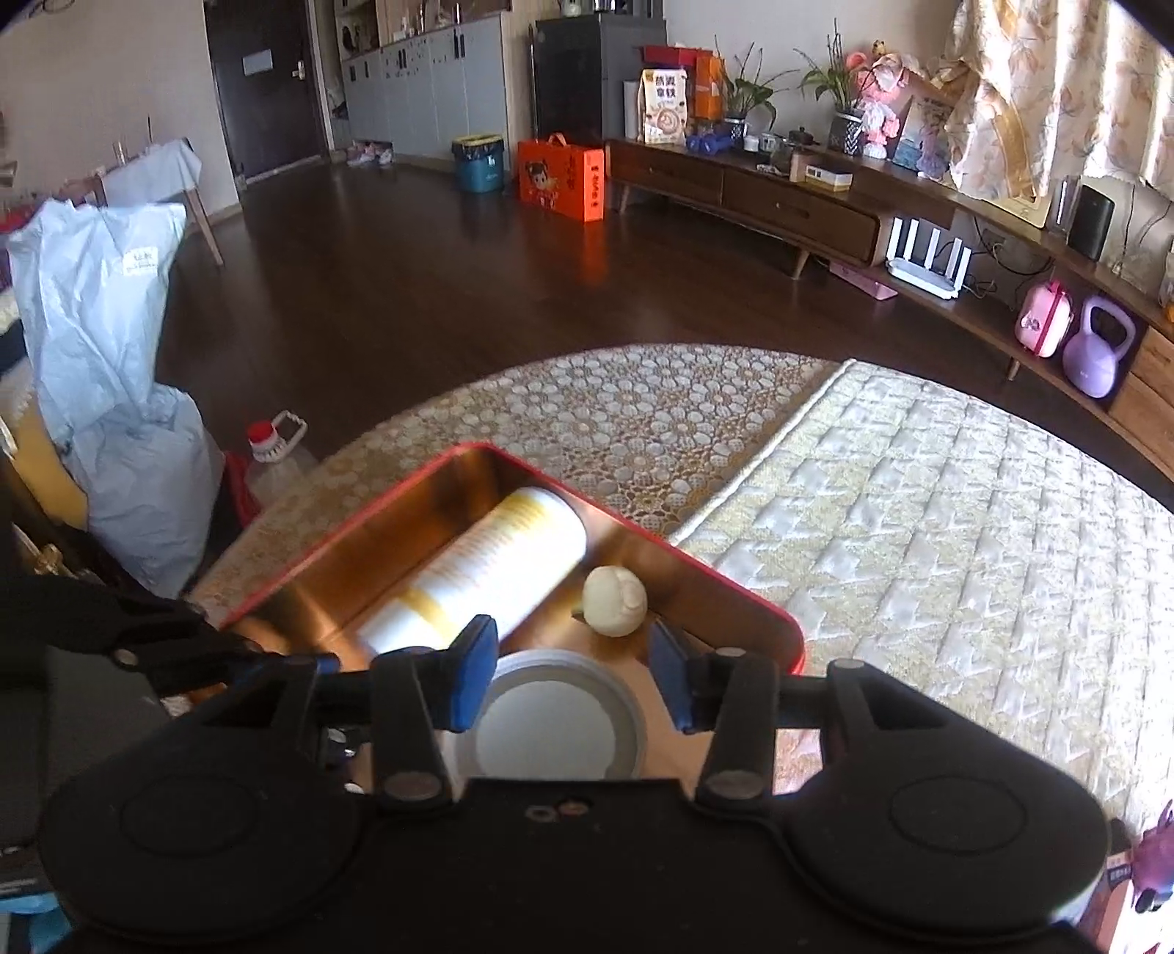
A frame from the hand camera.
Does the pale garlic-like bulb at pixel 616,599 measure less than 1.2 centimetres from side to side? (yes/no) no
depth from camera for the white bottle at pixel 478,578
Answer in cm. 22
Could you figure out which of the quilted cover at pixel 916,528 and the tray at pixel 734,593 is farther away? quilted cover
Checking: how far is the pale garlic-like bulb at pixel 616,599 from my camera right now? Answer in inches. 9
